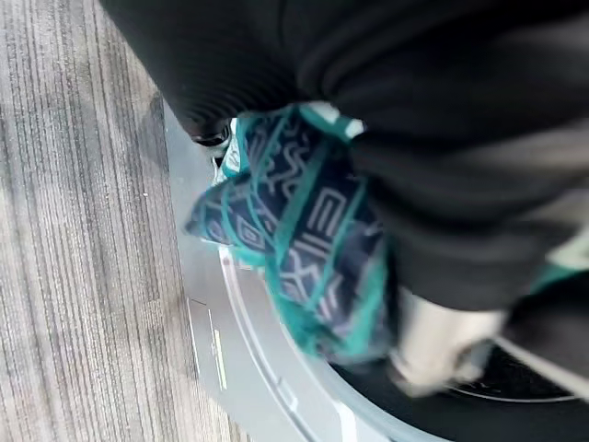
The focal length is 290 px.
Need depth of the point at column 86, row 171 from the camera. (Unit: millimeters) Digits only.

429

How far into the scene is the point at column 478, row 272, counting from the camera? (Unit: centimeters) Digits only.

6.2

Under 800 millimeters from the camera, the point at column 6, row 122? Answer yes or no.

Yes

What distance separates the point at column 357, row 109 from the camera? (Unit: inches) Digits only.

2.4

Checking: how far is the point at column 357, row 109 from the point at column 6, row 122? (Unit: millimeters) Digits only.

520

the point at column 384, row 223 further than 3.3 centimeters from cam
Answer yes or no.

Yes

